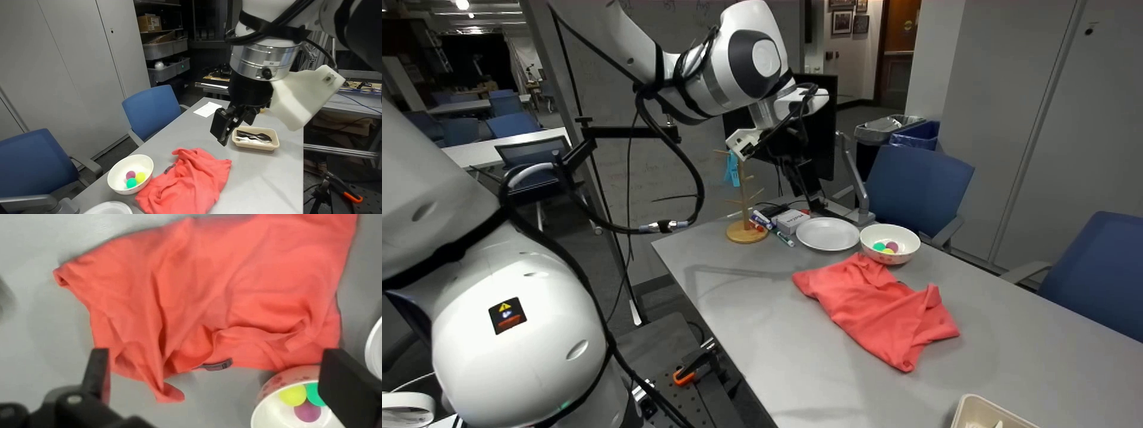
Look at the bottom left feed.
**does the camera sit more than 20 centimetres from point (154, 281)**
Yep.

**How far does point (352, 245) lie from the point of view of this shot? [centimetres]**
About 51.8 centimetres.

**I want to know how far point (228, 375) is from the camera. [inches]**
About 26.1 inches.

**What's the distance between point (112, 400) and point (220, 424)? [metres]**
About 0.207 metres.

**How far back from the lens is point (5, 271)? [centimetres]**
About 53.6 centimetres.

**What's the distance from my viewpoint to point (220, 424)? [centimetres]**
About 74.0 centimetres.

